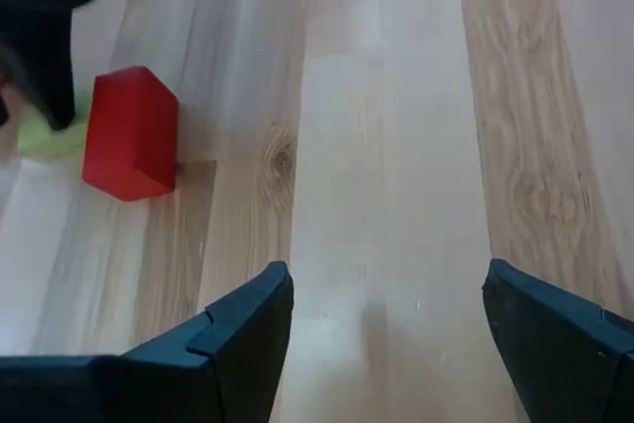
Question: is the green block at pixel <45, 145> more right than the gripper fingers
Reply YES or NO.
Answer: NO

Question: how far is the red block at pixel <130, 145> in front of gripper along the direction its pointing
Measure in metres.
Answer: around 0.081m

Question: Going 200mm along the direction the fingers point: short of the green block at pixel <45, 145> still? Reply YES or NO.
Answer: NO

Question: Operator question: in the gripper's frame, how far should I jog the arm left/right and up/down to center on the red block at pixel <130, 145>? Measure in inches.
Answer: 4.5in left, 1.0in up

